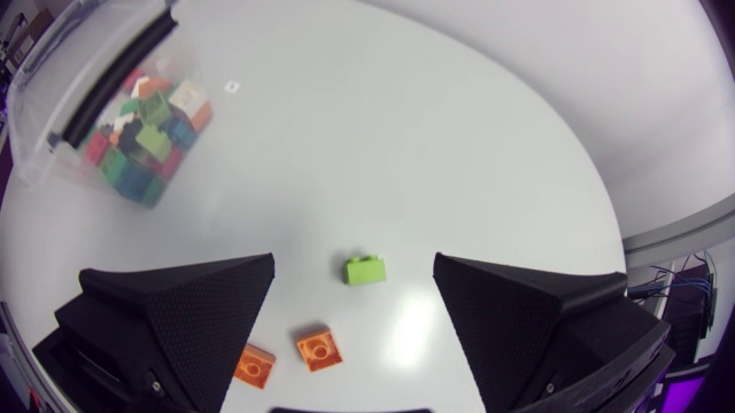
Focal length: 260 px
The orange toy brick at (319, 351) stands 2.4cm high.
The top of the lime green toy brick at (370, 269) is 3.1cm above the tabletop.
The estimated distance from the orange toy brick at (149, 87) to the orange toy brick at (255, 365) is 24.8cm.
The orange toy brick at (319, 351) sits 19.6cm from the camera.
